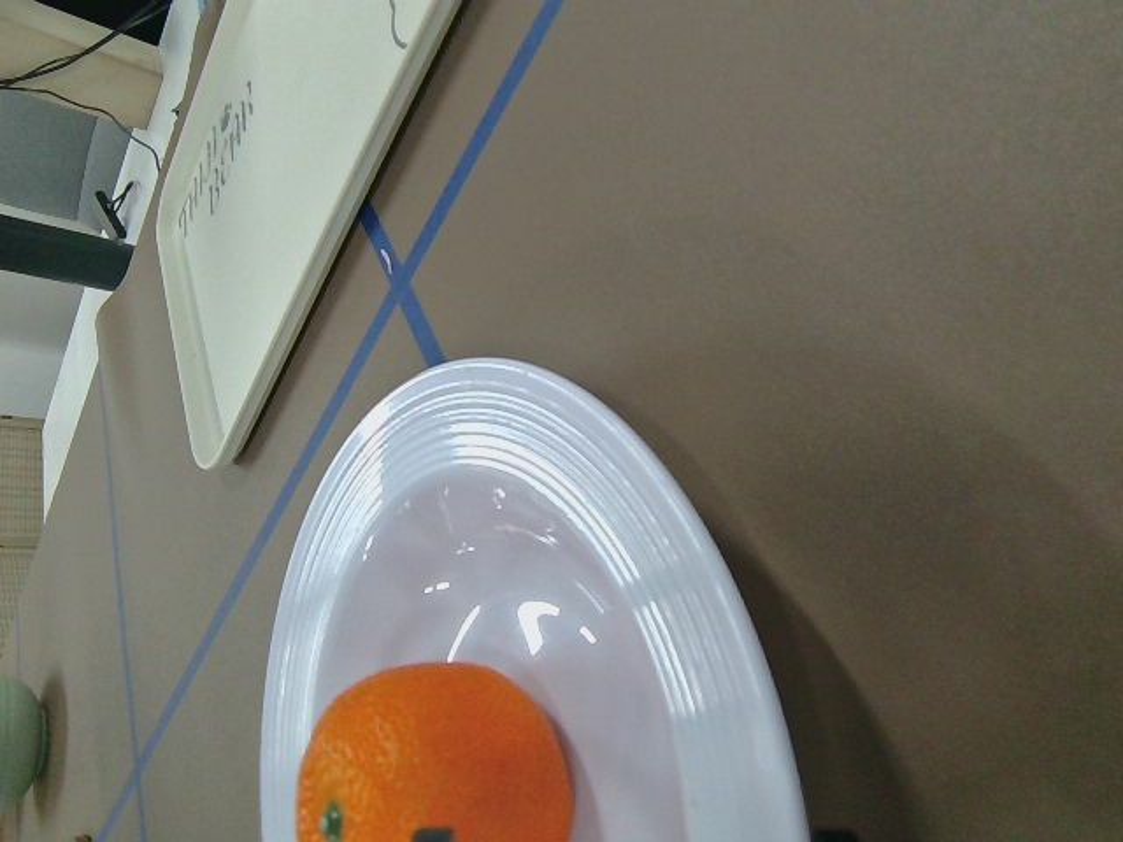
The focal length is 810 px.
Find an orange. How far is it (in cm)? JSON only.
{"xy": [427, 749], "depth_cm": 18.4}
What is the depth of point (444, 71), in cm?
31.7
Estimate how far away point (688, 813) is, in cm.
15.4
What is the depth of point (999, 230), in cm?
15.1
